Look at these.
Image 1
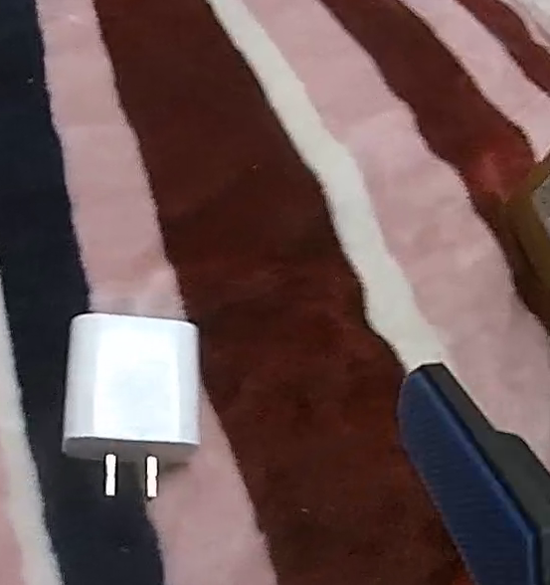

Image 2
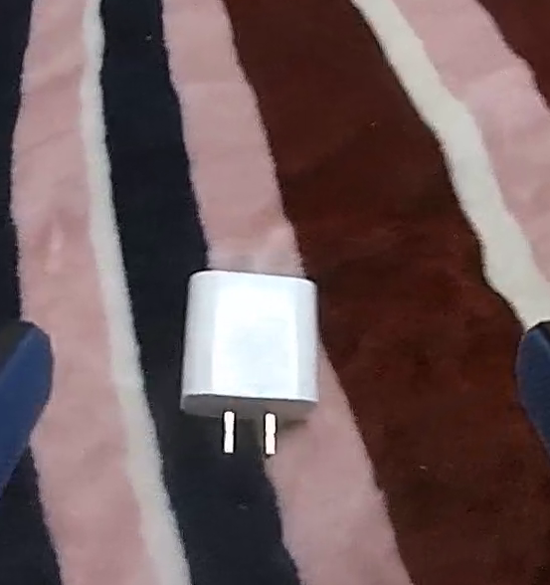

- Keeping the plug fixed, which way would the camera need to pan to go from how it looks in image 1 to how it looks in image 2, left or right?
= left
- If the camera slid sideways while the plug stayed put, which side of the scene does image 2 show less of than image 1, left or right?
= right
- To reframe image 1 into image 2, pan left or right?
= left
